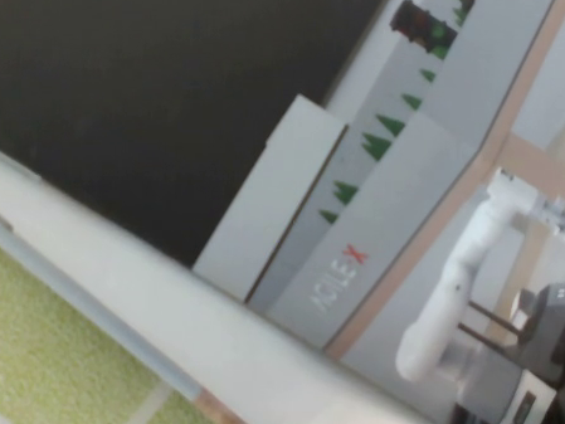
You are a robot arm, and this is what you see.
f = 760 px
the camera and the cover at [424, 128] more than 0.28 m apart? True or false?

false

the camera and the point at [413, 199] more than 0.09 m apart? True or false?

true

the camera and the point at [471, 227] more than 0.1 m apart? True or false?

true

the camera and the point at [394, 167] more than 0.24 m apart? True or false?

false

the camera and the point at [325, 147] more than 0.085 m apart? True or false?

true

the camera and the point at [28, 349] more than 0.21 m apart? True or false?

false

